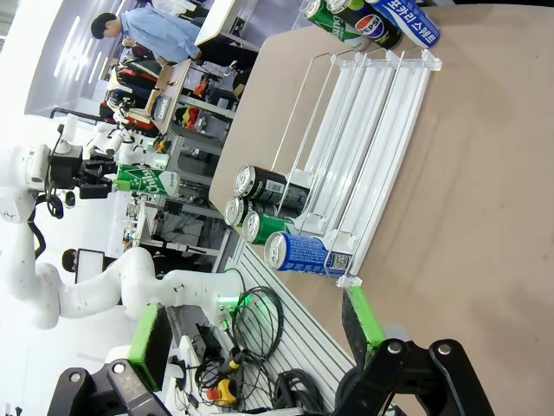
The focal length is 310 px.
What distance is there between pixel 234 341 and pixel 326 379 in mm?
402

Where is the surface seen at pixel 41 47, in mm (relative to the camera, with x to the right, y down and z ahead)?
(-3109, -2207, 2827)

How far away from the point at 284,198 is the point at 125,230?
2.273m

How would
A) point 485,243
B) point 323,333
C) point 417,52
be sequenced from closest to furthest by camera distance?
point 485,243, point 417,52, point 323,333

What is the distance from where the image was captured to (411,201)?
0.419 m

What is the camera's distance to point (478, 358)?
290mm

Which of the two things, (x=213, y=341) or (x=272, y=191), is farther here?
(x=213, y=341)

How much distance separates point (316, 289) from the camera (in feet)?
1.799

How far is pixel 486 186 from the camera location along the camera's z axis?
0.326m

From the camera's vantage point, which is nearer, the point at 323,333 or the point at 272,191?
the point at 272,191

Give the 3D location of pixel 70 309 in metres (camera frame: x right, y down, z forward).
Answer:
(-0.607, 0.276, 0.750)

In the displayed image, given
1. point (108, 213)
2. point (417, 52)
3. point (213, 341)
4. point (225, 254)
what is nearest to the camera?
point (417, 52)

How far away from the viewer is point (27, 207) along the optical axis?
51.2 centimetres

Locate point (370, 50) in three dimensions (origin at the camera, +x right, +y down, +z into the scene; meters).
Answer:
(0.180, -0.318, 0.532)

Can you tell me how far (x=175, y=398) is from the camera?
118.1 cm

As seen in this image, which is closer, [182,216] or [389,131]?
[389,131]

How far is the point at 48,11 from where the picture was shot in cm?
263.6

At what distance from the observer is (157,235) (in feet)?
10.701

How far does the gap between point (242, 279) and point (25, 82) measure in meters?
4.112

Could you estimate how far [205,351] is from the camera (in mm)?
1096

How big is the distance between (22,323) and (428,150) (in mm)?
2278

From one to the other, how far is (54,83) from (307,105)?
475.5cm

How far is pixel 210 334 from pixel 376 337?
1.176 metres
